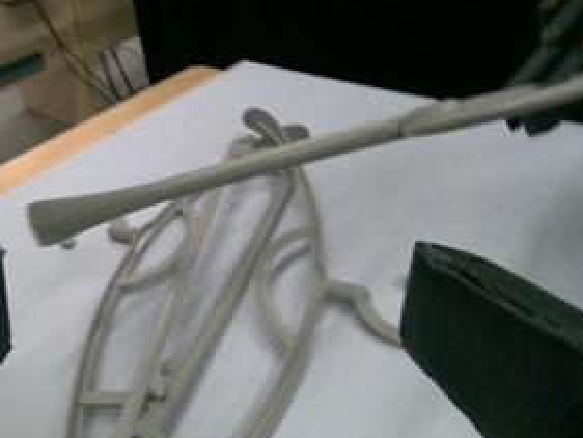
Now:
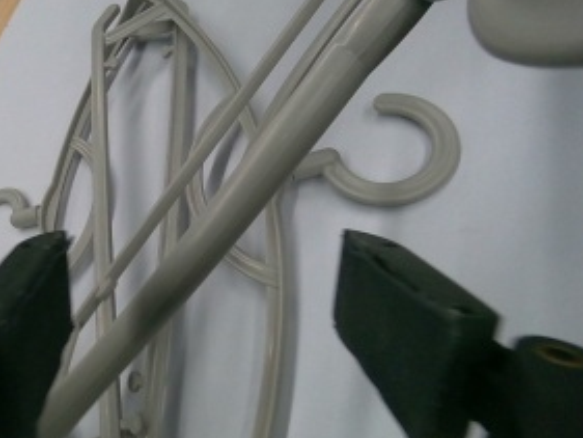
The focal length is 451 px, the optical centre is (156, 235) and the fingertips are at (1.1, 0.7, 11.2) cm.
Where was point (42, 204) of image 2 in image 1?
[139, 229]
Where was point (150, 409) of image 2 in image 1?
[172, 388]
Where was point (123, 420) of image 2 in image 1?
[152, 385]
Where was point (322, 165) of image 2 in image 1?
[356, 295]
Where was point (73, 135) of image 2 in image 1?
[182, 198]
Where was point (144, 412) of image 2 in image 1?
[169, 386]
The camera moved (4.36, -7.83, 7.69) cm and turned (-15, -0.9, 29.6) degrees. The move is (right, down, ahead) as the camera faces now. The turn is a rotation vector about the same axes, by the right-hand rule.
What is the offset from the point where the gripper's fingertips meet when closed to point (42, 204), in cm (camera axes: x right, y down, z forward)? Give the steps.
Same point in image 1: (139, 229)
Lens distortion: small
Corrected for the turn = (139, 229) rotated by (15, 0.9, -29.6) degrees = (114, 121)
Disparity in y = 121 - 204 = -83 px
Pixels from centre = 121 - 235 = -114 px
Depth = (focal length * move down - pixels from centre * move ahead) / disparity = (451 * (-7.83) - (-114) * 7.69) / (-83) = (-3531.33 - (-876.66)) / (-83) = -2654.67 / (-83) = 32.0 cm
Right of the camera = (x - centre x) * depth / focal length = (42 - 156) * 32.0 / 451 = -8.1 cm
Down from the camera = (y - centre y) * depth / focal length = (204 - 235) * 32.0 / 451 = -2.2 cm
Offset = (right, down, depth) - fingertips = (-8.1, -2.2, 32.0) - (1.1, 0.7, 11.2) = (-9.2, -2.9, 20.8) cm
If I closed now, would that point be between the fingertips? no
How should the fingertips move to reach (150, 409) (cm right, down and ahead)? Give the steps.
Same point in image 1: (172, 388)
Lens distortion: small
Corrected for the turn = (172, 388) rotated by (15, 0.9, -29.6) degrees = (219, 242)
Disparity in y = 242 - 409 = -167 px
Pixels from centre = 242 - 235 = 7 px
Depth = (focal length * move down - pixels from centre * move ahead) / disparity = (451 * (-7.83) - 7 * 7.69) / (-167) = (-3531.33 - 53.83) / (-167) = -3585.16 / (-167) = 21.5 cm
Right of the camera = (x - centre x) * depth / focal length = (150 - 156) * 21.5 / 451 = -0.3 cm
Down from the camera = (y - centre y) * depth / focal length = (409 - 235) * 21.5 / 451 = 8.3 cm
Offset = (right, down, depth) - fingertips = (-0.3, 8.3, 21.5) - (1.1, 0.7, 11.2) = (-1.4, 7.6, 10.3) cm
If I closed now, would that point be between the fingertips? no
